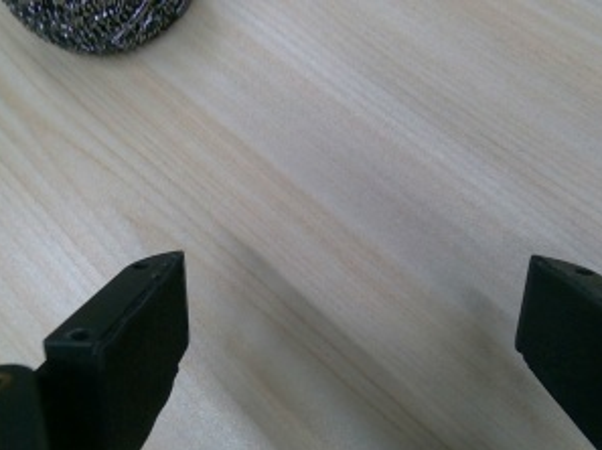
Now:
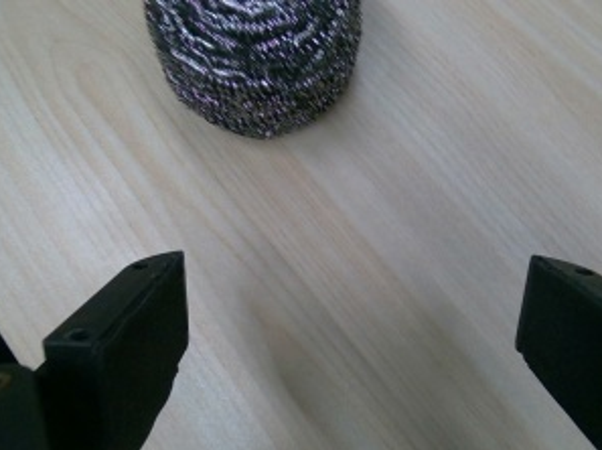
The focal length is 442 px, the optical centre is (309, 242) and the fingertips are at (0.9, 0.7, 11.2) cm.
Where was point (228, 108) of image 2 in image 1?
[73, 22]
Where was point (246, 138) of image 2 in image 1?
[102, 59]
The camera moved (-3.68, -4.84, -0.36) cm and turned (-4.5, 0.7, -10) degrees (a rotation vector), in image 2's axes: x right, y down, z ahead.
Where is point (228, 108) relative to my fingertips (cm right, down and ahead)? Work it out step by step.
In image 1: (73, 22)
Lens distortion: small
Corrected for the turn = (73, 22) rotated by (4.5, -0.7, 10) degrees = (102, -66)
Parallax in y = -66 - 108 = -174 px
Pixels from centre = -66 - 242 = -308 px
Depth = (focal length · move down - pixels from centre · move ahead) / parallax = (442 · (-4.84) - (-308) · (-0.36)) / (-174) = (-2139.28 - 110.88) / (-174) = -2250.16 / (-174) = 12.9 cm
Right of the camera = (x - centre x) · depth / focal length = (228 - 309) · 12.9 / 442 = -2.4 cm
Down from the camera = (y - centre y) · depth / focal length = (108 - 242) · 12.9 / 442 = -3.9 cm
Offset = (right, down, depth) - fingertips = (-2.4, -3.9, 12.9) - (0.9, 0.7, 11.2) = (-3.3, -4.6, 1.7) cm
Would closing now pinch that exact spot? no
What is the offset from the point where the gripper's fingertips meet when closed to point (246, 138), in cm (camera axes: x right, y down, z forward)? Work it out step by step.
In image 1: (102, 59)
Lens distortion: small
Corrected for the turn = (102, 59) rotated by (4.5, -0.7, 10) degrees = (127, -20)
Parallax in y = -20 - 138 = -158 px
Pixels from centre = -20 - 242 = -262 px
Depth = (focal length · move down - pixels from centre · move ahead) / parallax = (442 · (-4.84) - (-262) · (-0.36)) / (-158) = (-2139.28 - 94.32) / (-158) = -2233.6 / (-158) = 14.1 cm
Right of the camera = (x - centre x) · depth / focal length = (246 - 309) · 14.1 / 442 = -2.0 cm
Down from the camera = (y - centre y) · depth / focal length = (138 - 242) · 14.1 / 442 = -3.3 cm
Offset = (right, down, depth) - fingertips = (-2.0, -3.3, 14.1) - (0.9, 0.7, 11.2) = (-2.9, -4.0, 2.9) cm
Would closing now pinch that exact spot? no
